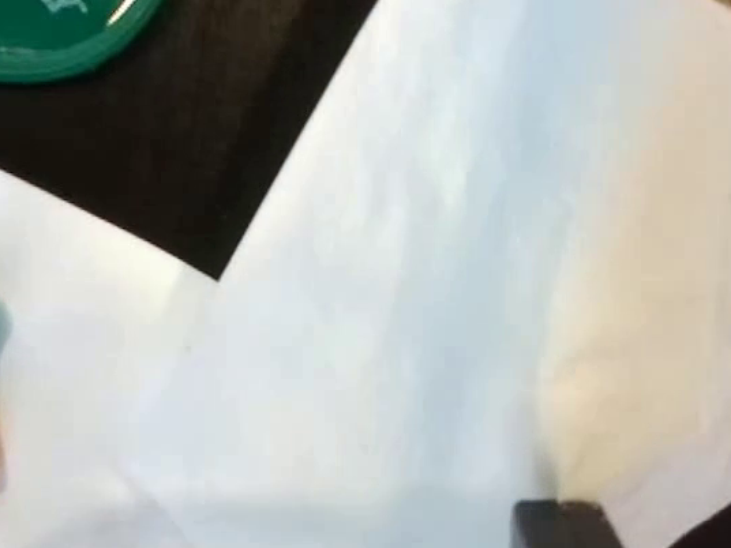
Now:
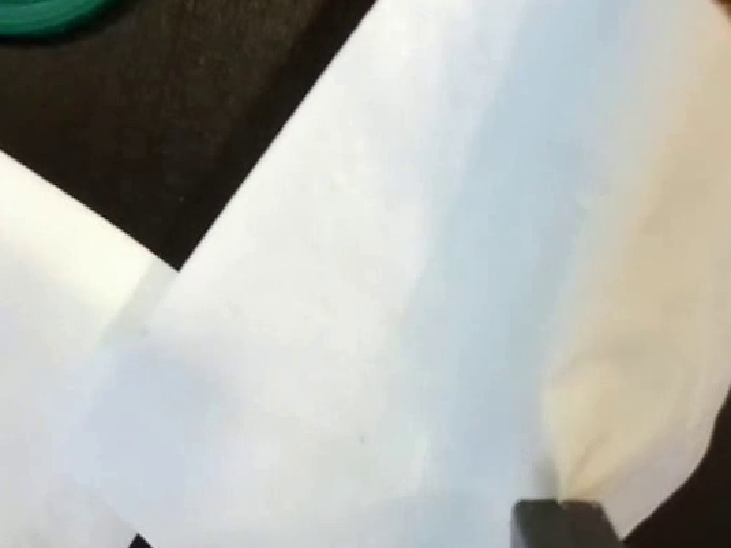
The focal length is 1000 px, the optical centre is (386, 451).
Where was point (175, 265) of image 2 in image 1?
[215, 282]
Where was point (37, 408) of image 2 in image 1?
[112, 429]
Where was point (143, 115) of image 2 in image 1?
[179, 141]
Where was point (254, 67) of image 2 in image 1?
[280, 82]
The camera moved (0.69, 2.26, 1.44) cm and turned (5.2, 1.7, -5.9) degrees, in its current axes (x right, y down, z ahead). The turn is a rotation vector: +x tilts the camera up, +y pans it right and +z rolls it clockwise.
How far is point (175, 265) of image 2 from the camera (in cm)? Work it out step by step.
Match in image 1: (215, 282)
Lens distortion: small
Without the rotation = (215, 282) rotated by (-5.2, -1.7, 5.9) degrees = (200, 355)
Disparity in y = 355 − 265 = 90 px
Pixels from centre = 355 − 451 = -96 px
Depth = (focal length × move down − pixels from centre × move ahead) / disparity = (1000 × 2.26 − (-96) × 1.44) / 90 = (2260 − (-138.24)) / 90 = 2398.24 / 90 = 26.6 cm
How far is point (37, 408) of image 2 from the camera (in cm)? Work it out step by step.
Match in image 1: (112, 429)
Lens distortion: small
Without the rotation = (112, 429) rotated by (-5.2, -1.7, 5.9) degrees = (79, 490)
Disparity in y = 490 − 408 = 82 px
Pixels from centre = 490 − 451 = 39 px
Depth = (focal length × move down − pixels from centre × move ahead) / disparity = (1000 × 2.26 − 39 × 1.44) / 82 = (2260 − 56.16) / 82 = 2203.84 / 82 = 26.9 cm
